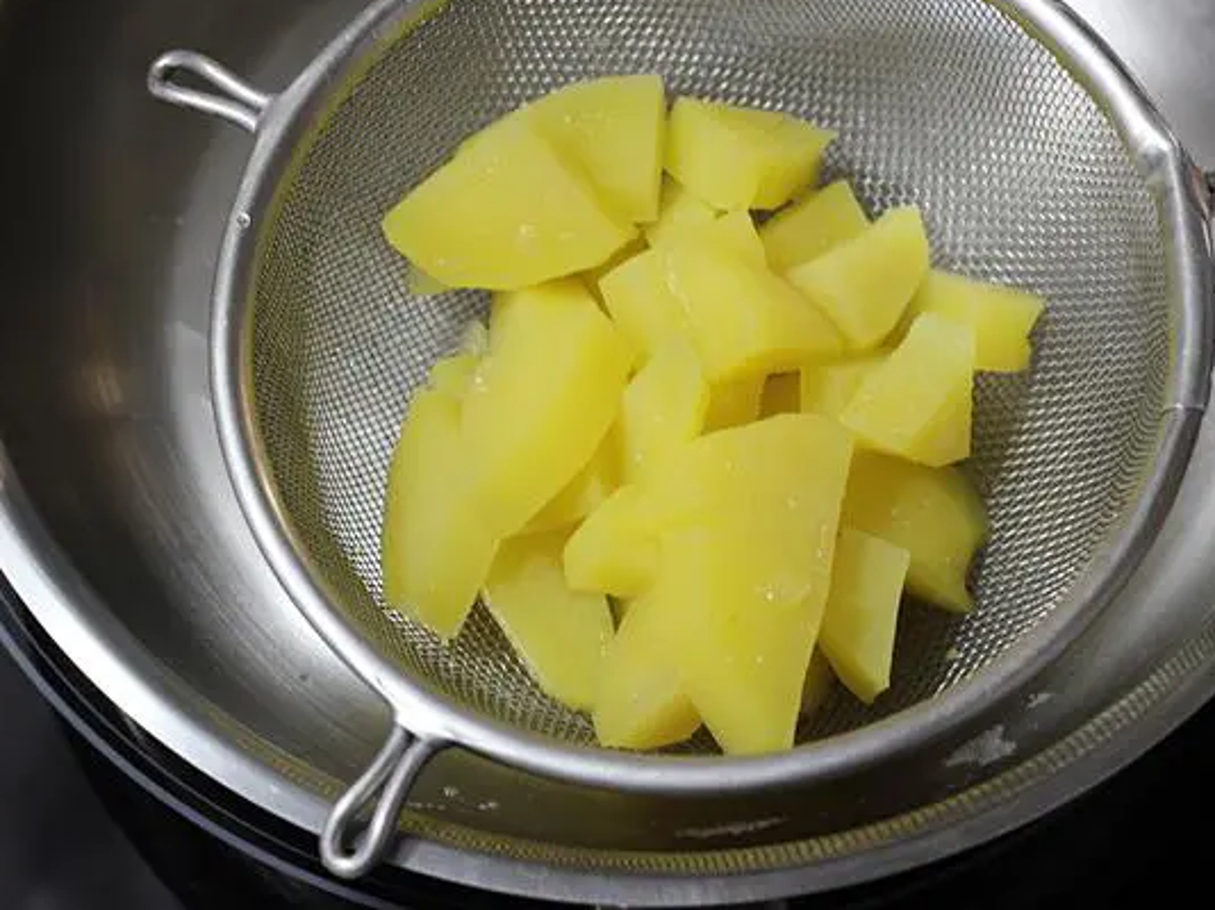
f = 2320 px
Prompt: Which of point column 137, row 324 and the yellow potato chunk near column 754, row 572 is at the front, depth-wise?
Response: yellow potato chunk near column 754, row 572

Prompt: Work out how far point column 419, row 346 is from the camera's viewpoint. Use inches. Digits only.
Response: 21.4

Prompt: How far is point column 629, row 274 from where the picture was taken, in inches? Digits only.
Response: 19.8

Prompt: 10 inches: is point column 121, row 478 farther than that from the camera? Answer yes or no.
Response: Yes.

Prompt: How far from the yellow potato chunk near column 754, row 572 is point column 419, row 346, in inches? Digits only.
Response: 4.7

